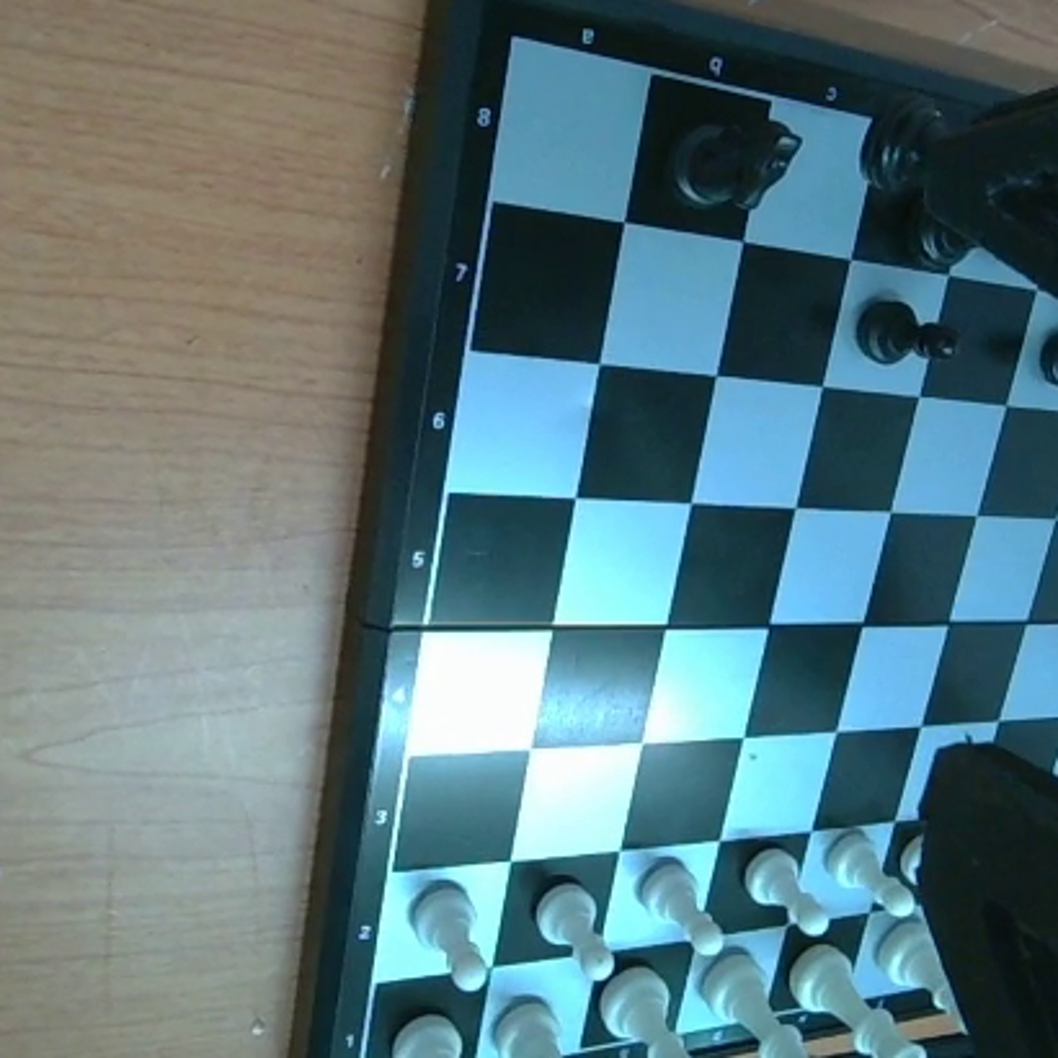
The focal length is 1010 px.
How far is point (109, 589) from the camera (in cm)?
22.0
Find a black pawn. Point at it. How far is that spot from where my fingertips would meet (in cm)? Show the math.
Where the fingertips would meet: at (457, 807), depth ≈ 9.5 cm
Black pawn: at (891, 334), depth ≈ 24.5 cm
Ahead = object depth − fingertip depth = 24.5 − 9.5 = 15.0 cm
Right of the fingertips ≈ 10.7 cm
Down from the fingertips ≈ -6.1 cm
Distance = √(ahead² + right² + down²) = √(15.0² + 10.7² + (-6.1)²) = 19.4 cm
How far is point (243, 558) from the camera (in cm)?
22.8
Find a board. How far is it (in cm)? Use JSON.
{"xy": [703, 566], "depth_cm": 25.1}
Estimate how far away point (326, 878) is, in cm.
24.6
